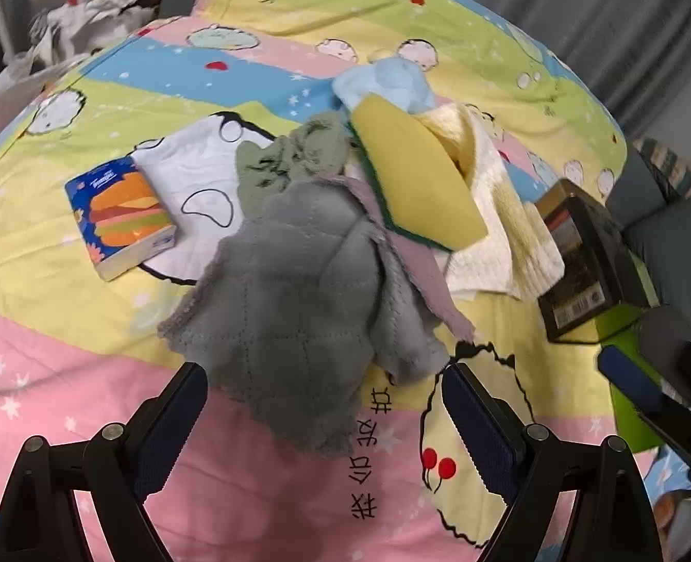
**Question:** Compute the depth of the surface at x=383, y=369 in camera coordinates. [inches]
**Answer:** The depth is 7.2 in.

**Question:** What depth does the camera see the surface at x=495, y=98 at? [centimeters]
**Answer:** The surface at x=495, y=98 sits about 45.9 cm away.

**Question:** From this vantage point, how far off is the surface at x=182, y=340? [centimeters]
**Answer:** The camera is 14.0 cm from the surface at x=182, y=340.

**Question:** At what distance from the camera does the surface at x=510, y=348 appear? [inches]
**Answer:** Its depth is about 9.0 in.

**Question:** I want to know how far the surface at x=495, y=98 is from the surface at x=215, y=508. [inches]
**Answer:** Around 25.6 in.

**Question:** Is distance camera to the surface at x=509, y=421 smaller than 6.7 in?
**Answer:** Yes.

